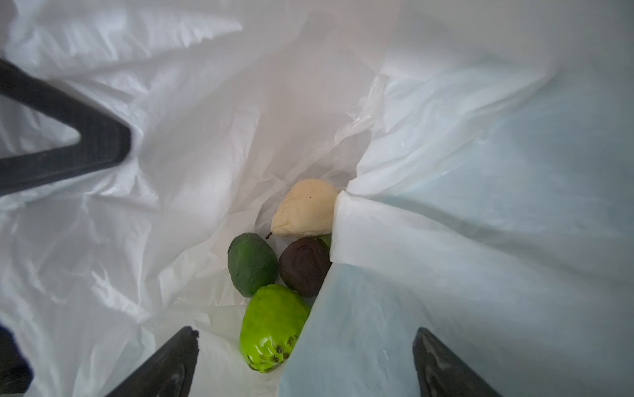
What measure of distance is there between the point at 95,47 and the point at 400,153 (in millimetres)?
129

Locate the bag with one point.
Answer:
(172, 103)

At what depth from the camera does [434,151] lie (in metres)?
0.104

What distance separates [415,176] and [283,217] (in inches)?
6.06

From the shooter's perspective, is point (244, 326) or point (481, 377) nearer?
point (481, 377)

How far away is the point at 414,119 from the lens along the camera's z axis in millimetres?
107

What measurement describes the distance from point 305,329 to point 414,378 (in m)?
0.073

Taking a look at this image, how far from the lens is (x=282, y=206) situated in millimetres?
247

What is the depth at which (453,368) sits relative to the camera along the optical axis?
0.069 metres

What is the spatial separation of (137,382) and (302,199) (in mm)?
181

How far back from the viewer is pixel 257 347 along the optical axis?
0.199 metres

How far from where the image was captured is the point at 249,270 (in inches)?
9.71

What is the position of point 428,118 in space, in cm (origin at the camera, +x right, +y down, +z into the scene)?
(5.6, -4.0, 10.3)

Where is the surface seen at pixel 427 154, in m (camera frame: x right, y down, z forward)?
(0.058, -0.025, 0.107)

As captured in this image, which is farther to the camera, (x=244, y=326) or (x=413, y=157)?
(x=244, y=326)

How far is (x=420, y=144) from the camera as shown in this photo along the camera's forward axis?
10.8 cm

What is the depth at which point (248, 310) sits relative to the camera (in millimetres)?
221
